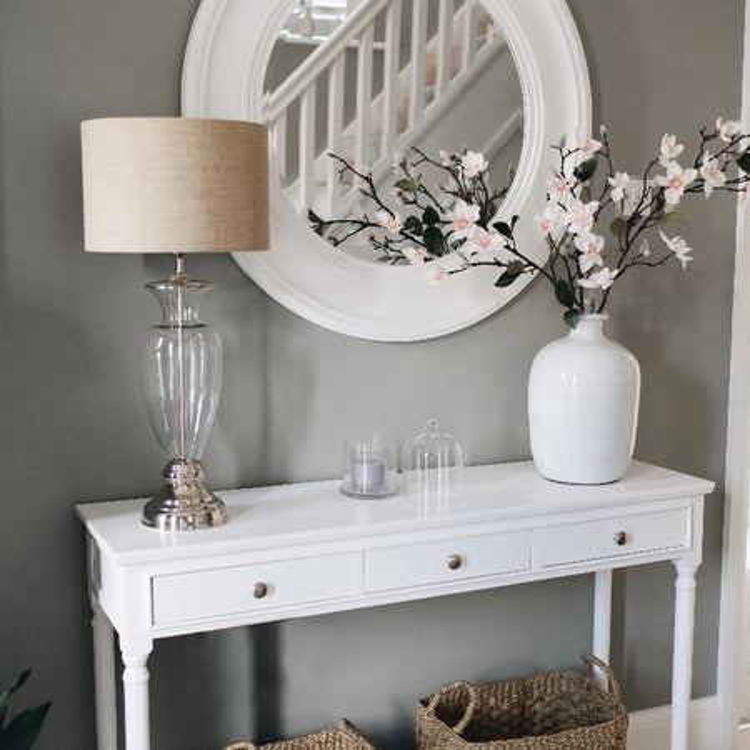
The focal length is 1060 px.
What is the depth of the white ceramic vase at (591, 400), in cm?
232.0
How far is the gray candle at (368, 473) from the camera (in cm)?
220.7
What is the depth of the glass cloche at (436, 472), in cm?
239.6
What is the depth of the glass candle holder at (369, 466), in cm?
222.3
